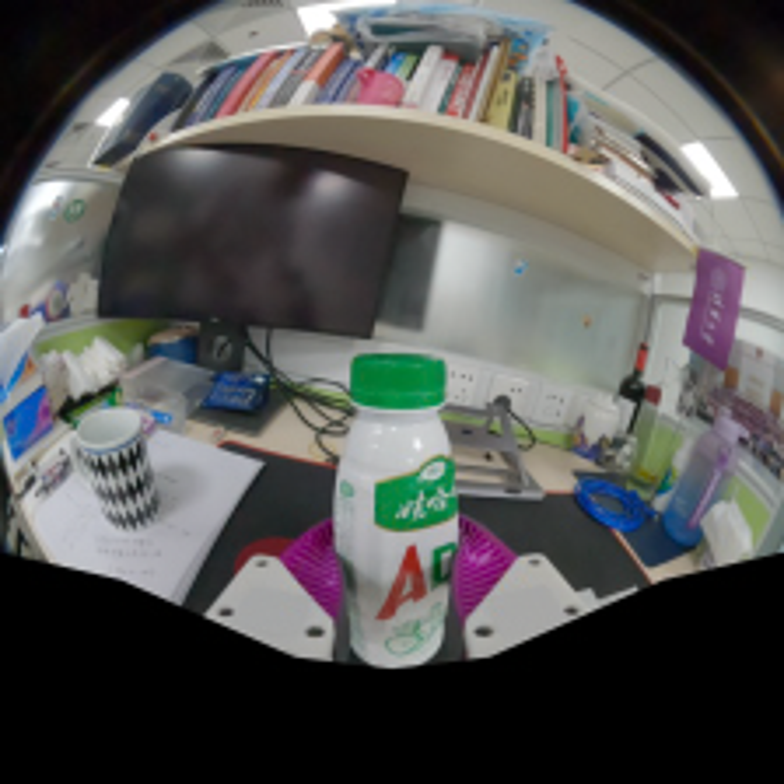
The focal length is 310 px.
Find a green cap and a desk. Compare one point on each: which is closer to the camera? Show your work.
Green cap: at (397, 379), depth ≈ 9.7 cm
Desk: at (526, 533), depth ≈ 32.5 cm
Comparison: 9.7 < 32.5
Answer: green cap
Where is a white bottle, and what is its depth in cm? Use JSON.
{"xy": [404, 512], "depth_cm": 9.6}
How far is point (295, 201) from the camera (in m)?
0.412
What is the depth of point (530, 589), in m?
0.071
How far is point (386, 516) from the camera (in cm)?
9.7
